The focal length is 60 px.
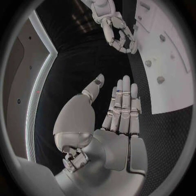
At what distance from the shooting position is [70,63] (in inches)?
42.39

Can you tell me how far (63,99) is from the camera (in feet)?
2.623

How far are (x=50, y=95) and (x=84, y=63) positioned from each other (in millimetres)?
854

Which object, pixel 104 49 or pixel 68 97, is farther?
pixel 104 49

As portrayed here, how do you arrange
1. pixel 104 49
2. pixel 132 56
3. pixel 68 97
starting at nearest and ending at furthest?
pixel 132 56
pixel 68 97
pixel 104 49

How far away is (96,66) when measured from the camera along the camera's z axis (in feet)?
3.026

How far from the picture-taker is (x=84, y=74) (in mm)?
901

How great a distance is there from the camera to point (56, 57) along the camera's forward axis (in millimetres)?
1341

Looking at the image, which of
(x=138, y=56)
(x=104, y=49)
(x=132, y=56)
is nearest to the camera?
(x=138, y=56)

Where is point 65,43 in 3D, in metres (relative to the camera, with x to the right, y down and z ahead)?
(-1.050, -1.364, 1.243)

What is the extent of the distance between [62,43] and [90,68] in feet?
4.667

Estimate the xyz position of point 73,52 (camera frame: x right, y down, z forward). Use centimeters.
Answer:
(-67.2, -96.2, 120.8)

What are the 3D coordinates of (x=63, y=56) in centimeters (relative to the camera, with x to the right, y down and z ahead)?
(-102.0, -94.8, 124.6)

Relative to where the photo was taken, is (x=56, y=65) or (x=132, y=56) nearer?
(x=132, y=56)

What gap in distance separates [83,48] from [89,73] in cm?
78.7

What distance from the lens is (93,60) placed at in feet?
3.238

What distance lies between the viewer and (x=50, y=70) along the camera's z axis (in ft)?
3.791

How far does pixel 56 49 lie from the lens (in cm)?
130.7

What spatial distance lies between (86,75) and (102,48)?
27.45 inches

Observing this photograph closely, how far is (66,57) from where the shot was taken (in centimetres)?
119.6

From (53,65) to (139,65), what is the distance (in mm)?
1970

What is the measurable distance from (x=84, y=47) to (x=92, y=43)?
215 millimetres
